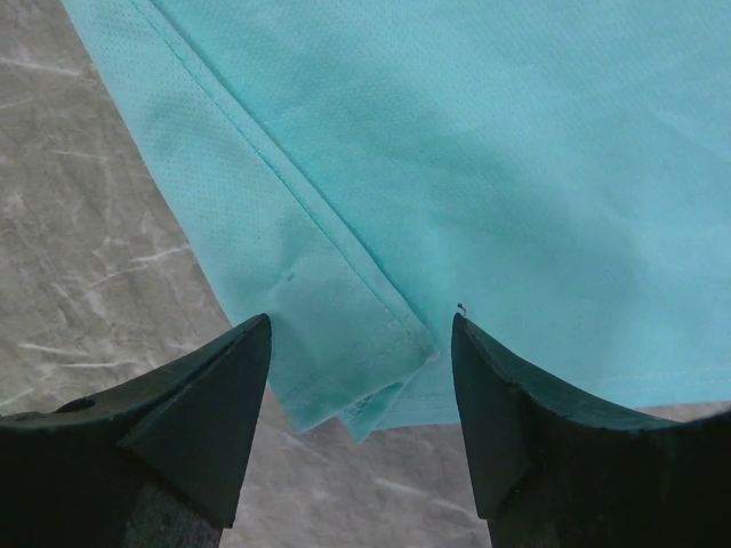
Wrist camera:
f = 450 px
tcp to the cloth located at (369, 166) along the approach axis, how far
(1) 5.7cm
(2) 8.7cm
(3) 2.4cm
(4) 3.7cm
(4)
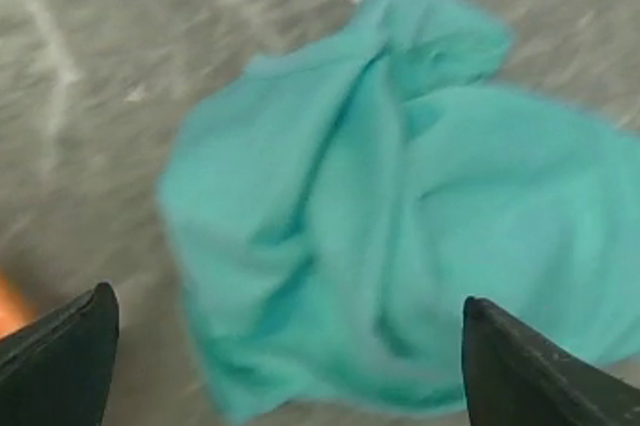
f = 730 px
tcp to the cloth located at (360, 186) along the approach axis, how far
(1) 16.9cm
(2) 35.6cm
(1)
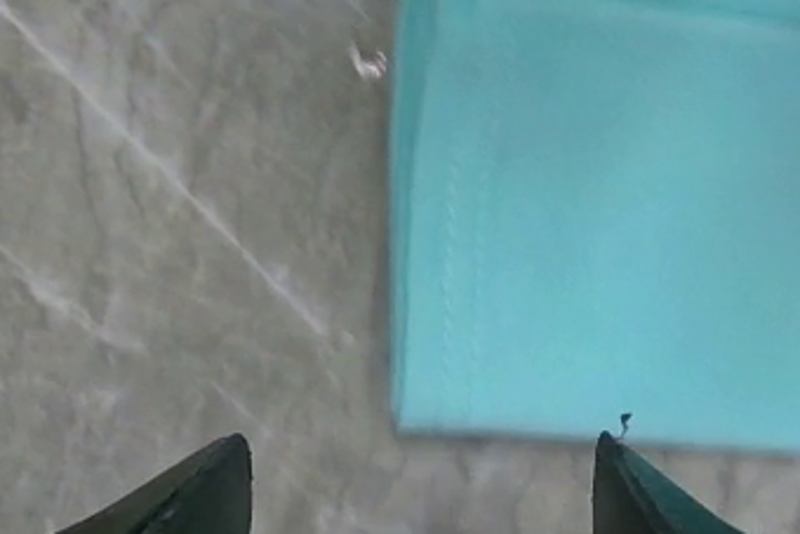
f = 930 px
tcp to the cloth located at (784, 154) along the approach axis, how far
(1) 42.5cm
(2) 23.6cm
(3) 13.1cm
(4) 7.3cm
(4)
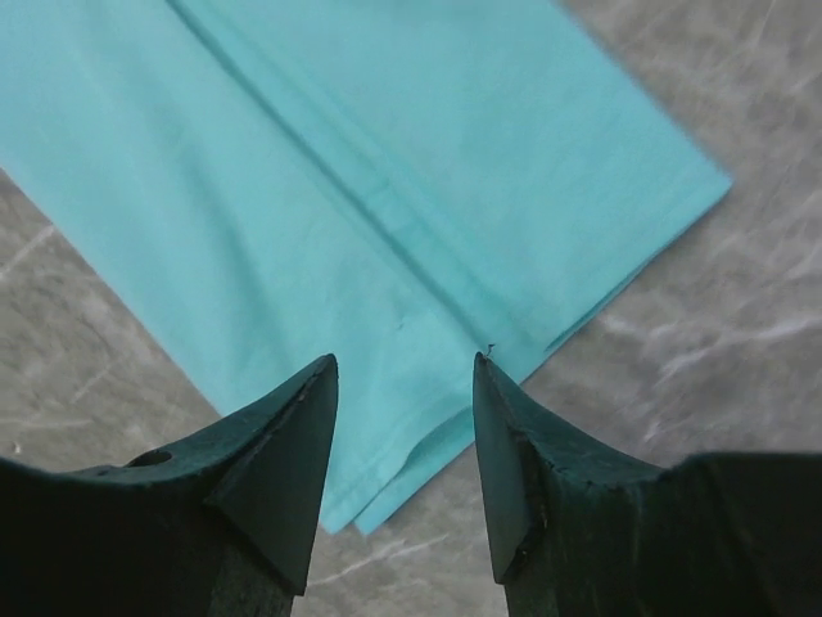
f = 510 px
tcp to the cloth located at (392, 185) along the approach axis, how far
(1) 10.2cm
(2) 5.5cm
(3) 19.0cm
(1)
